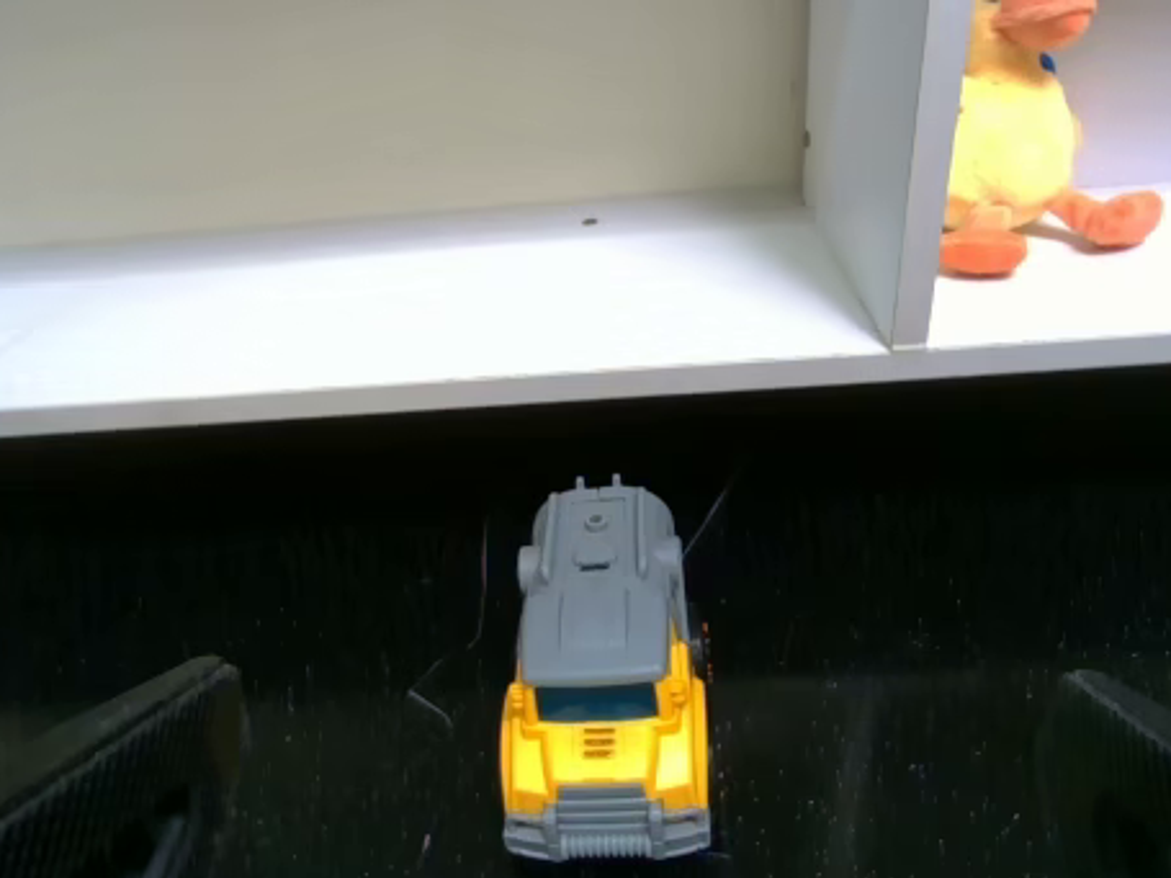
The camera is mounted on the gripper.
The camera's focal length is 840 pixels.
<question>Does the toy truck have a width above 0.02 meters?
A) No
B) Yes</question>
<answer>B)</answer>
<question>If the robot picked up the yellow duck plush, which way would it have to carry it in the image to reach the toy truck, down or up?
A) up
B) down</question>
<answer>B)</answer>
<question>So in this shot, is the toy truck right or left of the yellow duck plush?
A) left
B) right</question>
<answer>A)</answer>
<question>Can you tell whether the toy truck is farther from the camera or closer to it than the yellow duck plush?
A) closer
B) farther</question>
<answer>A)</answer>
